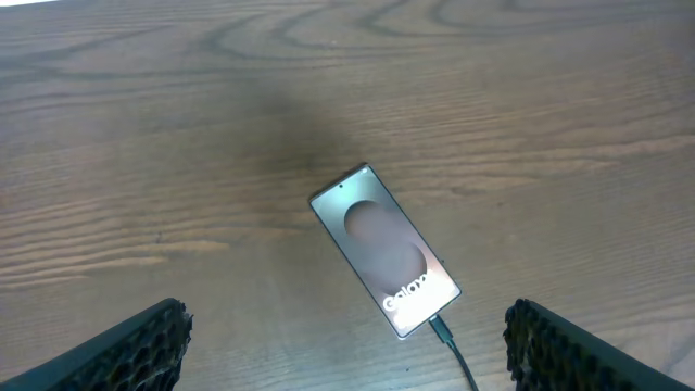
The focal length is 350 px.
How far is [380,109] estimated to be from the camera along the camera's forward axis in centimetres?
41.1

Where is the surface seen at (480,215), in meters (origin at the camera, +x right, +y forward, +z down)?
(0.140, 0.378, 0.021)

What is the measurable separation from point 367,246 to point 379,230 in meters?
0.02

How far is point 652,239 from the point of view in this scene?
38.1 cm

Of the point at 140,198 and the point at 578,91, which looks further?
the point at 578,91

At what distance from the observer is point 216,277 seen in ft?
1.12

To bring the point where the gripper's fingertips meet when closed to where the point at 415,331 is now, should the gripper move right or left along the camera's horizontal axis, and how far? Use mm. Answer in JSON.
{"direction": "right", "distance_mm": 63}

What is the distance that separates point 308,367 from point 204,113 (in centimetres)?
29.0

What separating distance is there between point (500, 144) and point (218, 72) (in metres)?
0.34

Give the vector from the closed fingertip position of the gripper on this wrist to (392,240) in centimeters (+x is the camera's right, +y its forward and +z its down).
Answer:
(4.3, 25.9, 1.1)

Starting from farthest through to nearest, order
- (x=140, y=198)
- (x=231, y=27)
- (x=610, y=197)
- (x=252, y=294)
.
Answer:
(x=231, y=27)
(x=610, y=197)
(x=140, y=198)
(x=252, y=294)

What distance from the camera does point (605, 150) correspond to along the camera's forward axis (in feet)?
1.35

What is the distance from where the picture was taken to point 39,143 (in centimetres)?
37.5

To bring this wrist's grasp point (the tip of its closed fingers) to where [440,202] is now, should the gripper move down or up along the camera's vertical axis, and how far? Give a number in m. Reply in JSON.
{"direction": "up", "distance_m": 0.026}

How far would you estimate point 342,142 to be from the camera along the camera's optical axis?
1.296 ft

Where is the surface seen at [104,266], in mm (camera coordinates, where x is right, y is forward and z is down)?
(-239, 340, 69)

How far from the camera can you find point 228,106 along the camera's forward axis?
1.316 ft

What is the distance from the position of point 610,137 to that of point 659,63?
145 millimetres

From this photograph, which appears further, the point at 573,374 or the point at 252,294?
the point at 252,294

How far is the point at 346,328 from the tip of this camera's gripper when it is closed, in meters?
0.26

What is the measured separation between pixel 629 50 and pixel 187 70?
565 millimetres

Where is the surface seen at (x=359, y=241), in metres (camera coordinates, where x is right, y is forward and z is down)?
(0.010, 0.353, 0.046)

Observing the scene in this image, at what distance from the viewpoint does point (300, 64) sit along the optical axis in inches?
16.71

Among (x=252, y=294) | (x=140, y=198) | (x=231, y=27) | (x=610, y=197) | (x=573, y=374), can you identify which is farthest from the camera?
(x=231, y=27)

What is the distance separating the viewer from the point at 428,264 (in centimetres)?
34.9

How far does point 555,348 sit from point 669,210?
1.453ft

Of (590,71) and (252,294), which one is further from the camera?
(590,71)
